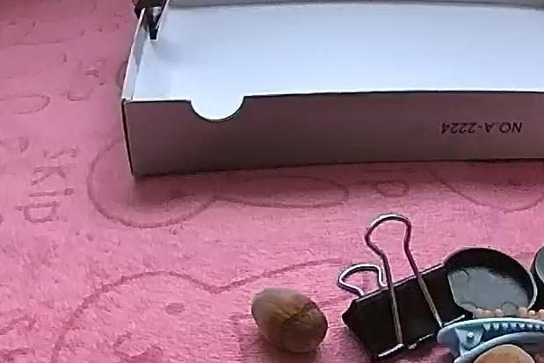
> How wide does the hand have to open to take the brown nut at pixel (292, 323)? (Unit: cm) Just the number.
2
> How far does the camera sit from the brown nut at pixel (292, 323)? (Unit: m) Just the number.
0.19
